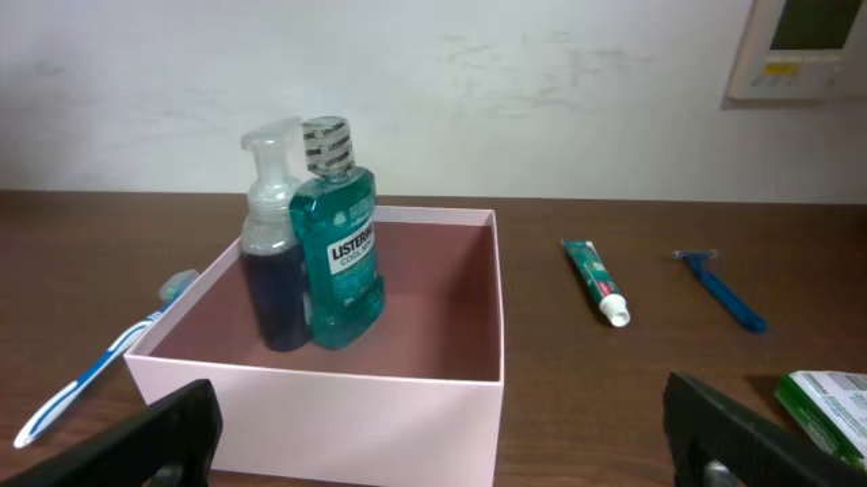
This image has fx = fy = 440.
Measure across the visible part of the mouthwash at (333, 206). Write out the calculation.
Actual size ≈ 17.7 cm
Endpoints: (326, 116), (345, 346)
Size in the image = sqrt((345 - 326)^2 + (346 - 116)^2) = 231 px
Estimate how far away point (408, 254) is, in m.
0.396
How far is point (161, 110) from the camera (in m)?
0.594
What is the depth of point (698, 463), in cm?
7.7
